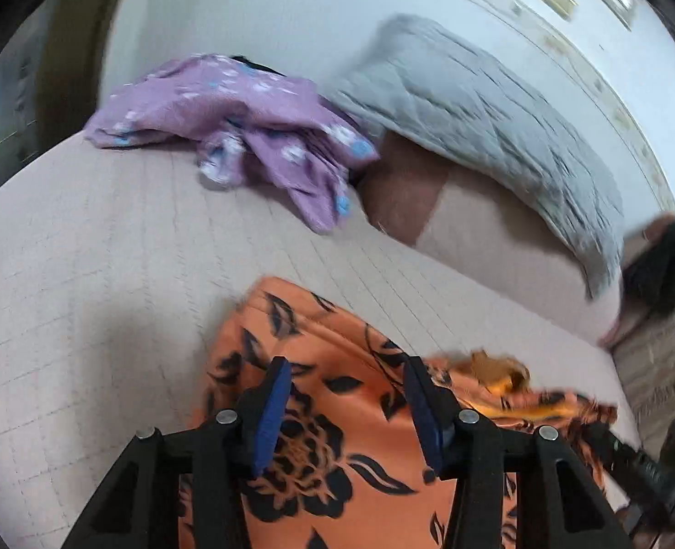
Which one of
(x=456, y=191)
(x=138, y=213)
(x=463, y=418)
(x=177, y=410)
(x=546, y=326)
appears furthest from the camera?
(x=546, y=326)

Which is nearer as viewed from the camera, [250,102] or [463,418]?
[463,418]

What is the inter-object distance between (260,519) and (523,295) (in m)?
0.53

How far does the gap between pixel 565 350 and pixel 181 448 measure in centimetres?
60.3

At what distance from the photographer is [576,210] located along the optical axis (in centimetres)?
30.2

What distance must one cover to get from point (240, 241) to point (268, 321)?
12.6 centimetres

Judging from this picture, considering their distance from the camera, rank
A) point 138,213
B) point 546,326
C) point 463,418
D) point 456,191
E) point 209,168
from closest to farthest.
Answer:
1. point 463,418
2. point 138,213
3. point 209,168
4. point 456,191
5. point 546,326

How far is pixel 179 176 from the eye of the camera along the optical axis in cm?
28.1

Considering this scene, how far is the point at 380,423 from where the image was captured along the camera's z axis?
14.4 centimetres

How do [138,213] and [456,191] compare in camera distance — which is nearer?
[138,213]

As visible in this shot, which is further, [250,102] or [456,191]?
[456,191]

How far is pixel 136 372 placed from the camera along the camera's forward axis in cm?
13.9

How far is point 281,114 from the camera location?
0.25 m

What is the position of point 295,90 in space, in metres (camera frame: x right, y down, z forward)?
(-0.052, -0.226, 0.289)

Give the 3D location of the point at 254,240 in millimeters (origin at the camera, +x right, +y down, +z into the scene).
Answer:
(-81, -34, 265)

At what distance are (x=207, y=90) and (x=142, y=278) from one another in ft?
0.72

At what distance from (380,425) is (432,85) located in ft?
1.16

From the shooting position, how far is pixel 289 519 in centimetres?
9.6

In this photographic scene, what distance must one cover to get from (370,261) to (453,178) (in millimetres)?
186

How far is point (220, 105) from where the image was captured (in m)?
0.25

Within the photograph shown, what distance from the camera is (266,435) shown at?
0.236 ft

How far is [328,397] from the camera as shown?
0.15 meters

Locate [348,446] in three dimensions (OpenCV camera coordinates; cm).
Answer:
(0.6, 9.7, 13.7)
